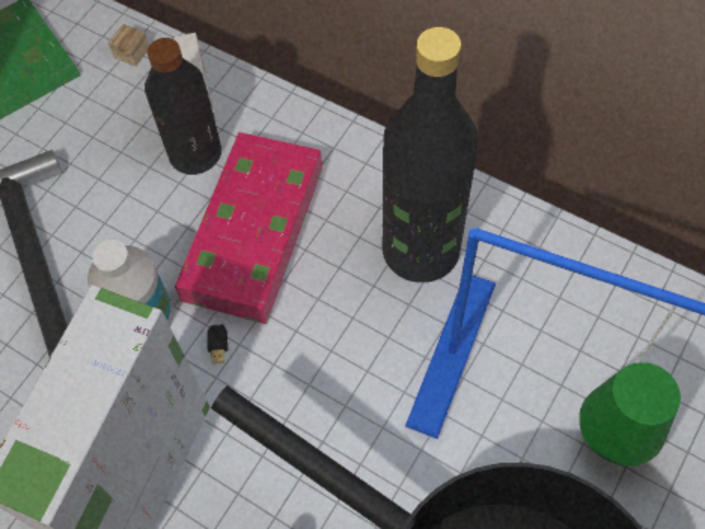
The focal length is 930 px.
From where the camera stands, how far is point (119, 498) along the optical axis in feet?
2.288

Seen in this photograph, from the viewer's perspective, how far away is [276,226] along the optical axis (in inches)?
35.14

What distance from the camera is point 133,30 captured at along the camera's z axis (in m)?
1.017

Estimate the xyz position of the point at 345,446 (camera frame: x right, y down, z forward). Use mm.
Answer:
(-7, 161, 831)

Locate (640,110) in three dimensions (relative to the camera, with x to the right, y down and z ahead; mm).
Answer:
(283, -151, 938)

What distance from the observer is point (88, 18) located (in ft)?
3.496

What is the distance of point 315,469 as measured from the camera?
693mm

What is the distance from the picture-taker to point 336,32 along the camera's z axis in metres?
1.101

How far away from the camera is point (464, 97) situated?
107.2 centimetres

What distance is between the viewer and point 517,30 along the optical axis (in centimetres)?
93.8

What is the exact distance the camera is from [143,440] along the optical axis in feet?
2.322
